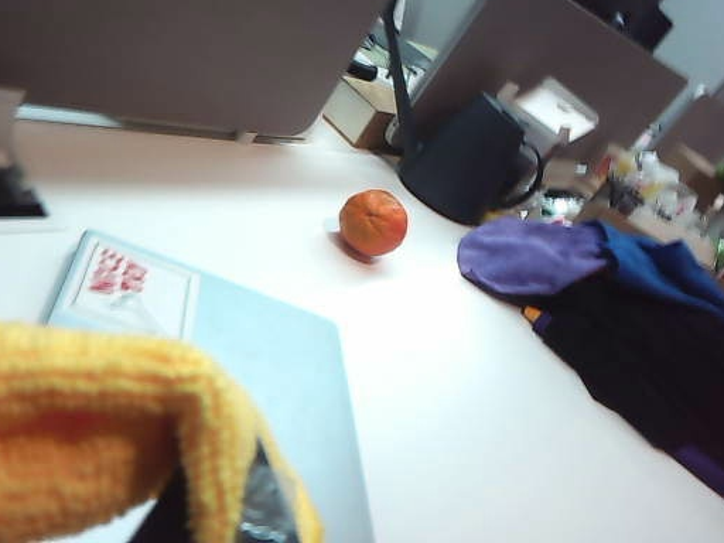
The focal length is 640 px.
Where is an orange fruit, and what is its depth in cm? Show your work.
Location: (375, 222)
Edge pixels: (345, 250), (396, 199)
Apparent size = √((396 - 345)² + (250 - 199)²) = 72 px
Physical size ≈ 8.5 cm
Distance from the camera = focal length × physical size / apparent size = 640 × 8.5 / 72 = 75.6 cm
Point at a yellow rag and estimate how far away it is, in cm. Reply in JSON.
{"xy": [13, 431], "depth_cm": 8.9}
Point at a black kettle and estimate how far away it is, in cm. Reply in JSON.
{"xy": [471, 161], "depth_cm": 97.8}
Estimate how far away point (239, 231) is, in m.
0.66
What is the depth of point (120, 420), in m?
0.09
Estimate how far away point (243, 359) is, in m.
0.47
